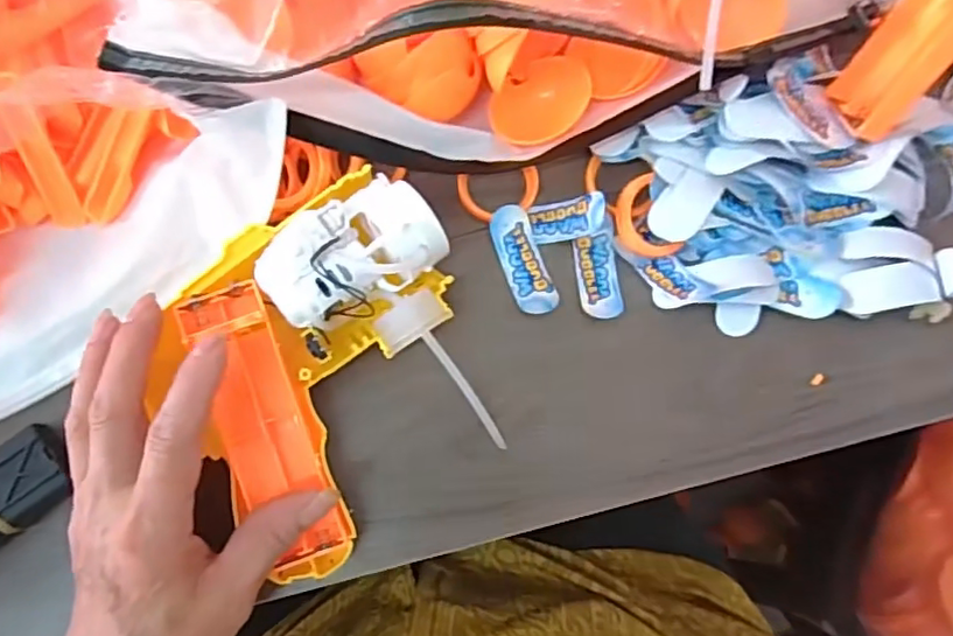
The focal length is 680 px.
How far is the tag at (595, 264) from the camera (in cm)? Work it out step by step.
Endpoints: (589, 209), (606, 320)
Real size ≈ 4.8 cm
Size in pixels = sqrt((606 - 589)^2 + (320 - 209)^2) = 112 px
Depth = focal length * real size / size in pixels = 680 * 4.8 / 112 = 29.1 cm
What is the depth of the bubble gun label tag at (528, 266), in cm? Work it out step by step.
Endpoints: (502, 206), (543, 315)
Real size ≈ 5.0 cm
Size in pixels = sqrt((543 - 502)^2 + (315 - 206)^2) = 116 px
Depth = focal length * real size / size in pixels = 680 * 5.0 / 116 = 29.3 cm
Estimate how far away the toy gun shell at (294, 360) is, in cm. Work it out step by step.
Endpoints: (148, 410), (428, 206)
Real size ≈ 13.6 cm
Size in pixels = sqrt((428 - 148)^2 + (410 - 206)^2) = 346 px
Depth = focal length * real size / size in pixels = 680 * 13.6 / 346 = 26.7 cm
